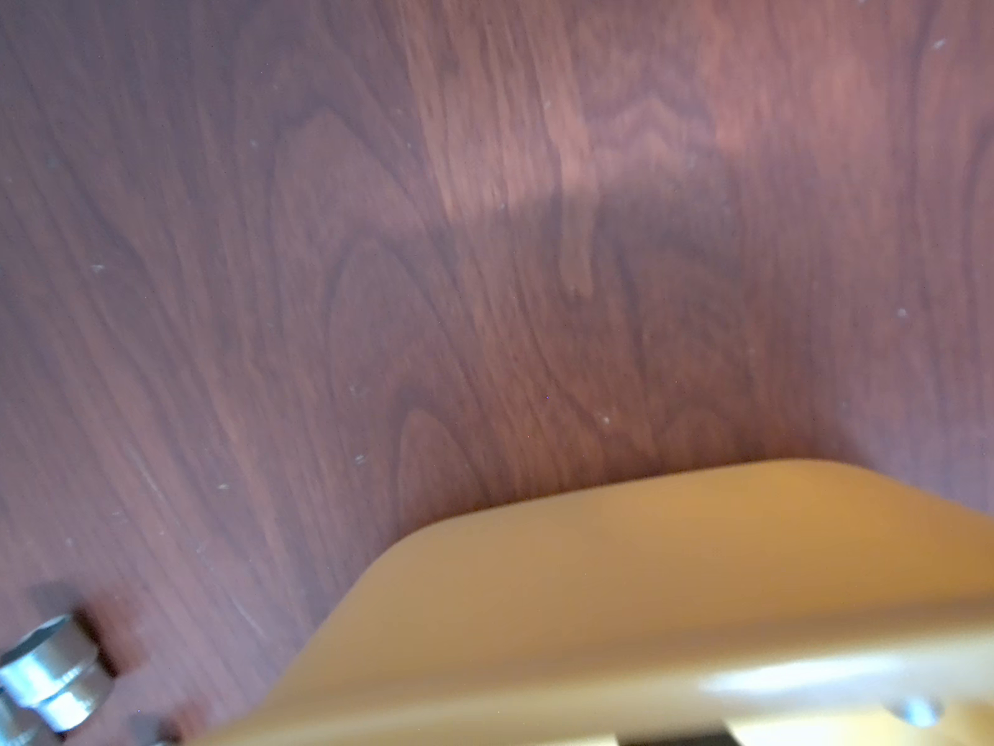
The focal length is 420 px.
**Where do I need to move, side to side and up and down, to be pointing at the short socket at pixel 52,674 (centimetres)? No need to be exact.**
left: 12 cm, then down: 3 cm

